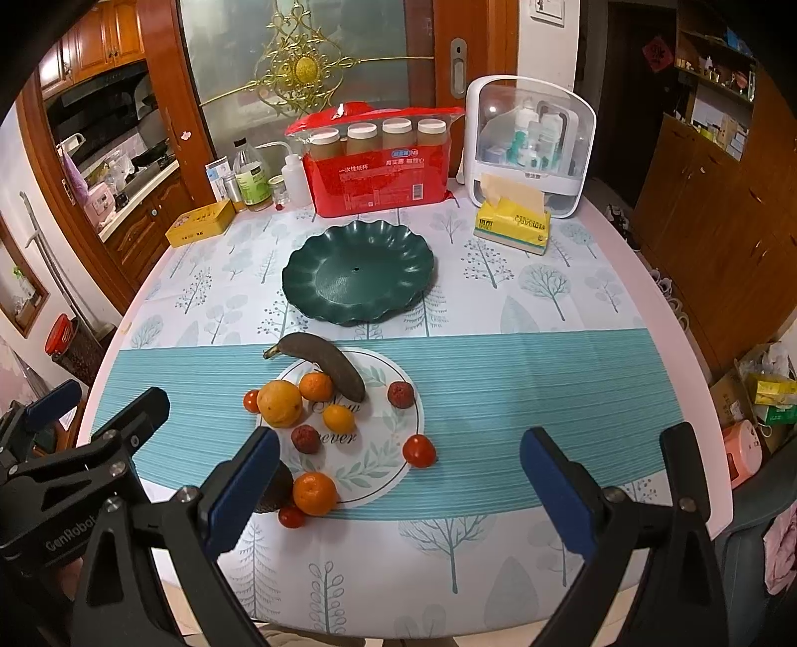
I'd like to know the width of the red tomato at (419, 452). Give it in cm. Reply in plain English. The physical width of the red tomato at (419, 452) comes out to 3.3 cm.
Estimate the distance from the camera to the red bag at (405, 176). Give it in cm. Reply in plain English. The range from the camera to the red bag at (405, 176) is 53.7 cm.
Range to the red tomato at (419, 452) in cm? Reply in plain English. The distance from the camera to the red tomato at (419, 452) is 29.1 cm.
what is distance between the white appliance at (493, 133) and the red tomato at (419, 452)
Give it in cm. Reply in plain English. distance from the white appliance at (493, 133) to the red tomato at (419, 452) is roughly 60.8 cm
